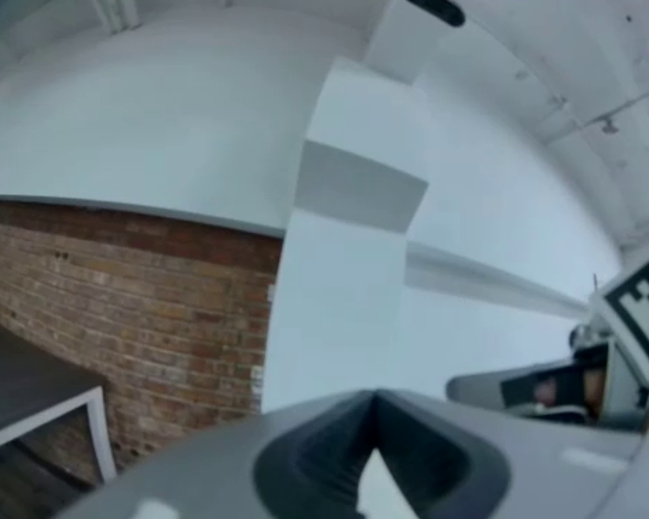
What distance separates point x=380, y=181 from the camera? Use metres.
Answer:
0.624 metres.
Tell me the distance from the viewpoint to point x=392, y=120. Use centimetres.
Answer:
65.3 centimetres.
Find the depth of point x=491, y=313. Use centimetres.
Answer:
93.1 centimetres.
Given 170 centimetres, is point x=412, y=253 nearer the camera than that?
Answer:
Yes.
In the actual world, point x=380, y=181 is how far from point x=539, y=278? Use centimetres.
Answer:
120.9 centimetres.
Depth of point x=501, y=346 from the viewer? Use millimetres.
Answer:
894 millimetres.
